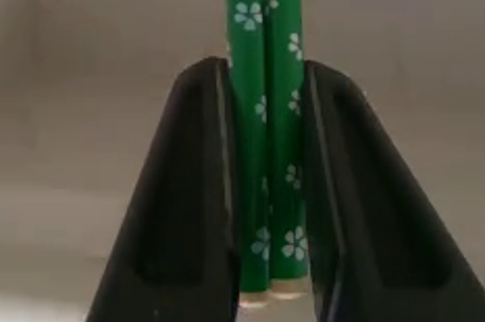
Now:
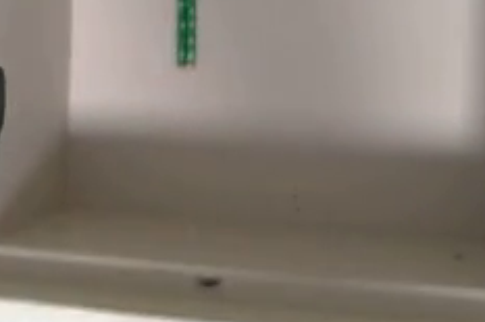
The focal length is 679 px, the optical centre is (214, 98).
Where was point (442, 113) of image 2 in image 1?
out of view
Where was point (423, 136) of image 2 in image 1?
out of view
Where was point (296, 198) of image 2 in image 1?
[405, 51]
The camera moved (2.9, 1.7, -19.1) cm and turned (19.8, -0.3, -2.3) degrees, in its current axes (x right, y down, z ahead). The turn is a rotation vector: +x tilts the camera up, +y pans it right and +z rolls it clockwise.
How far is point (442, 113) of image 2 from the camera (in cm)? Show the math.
In image 1: out of view, so can't triangulate
Depth by eye ~ 47.0 cm
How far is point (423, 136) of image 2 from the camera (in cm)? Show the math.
In image 1: out of view, so can't triangulate
Depth by eye ~ 47.4 cm
